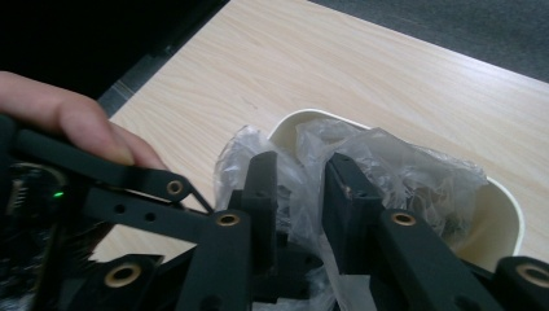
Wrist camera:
depth to the spot at pixel 62,115 (metres): 0.102
estimated depth of the spot at pixel 486,44 (metres): 1.056
true distance the spot at pixel 238,39 to the spot at pixel 427,141 (metres): 0.322
the spot at pixel 238,39 depth (metres): 0.459
camera-nearest of the spot at pixel 346,207 and the spot at pixel 174,43: spot at pixel 346,207
the spot at pixel 427,141 camera range (metres): 0.320
distance from camera to the spot at pixel 92,83 (metres): 1.150
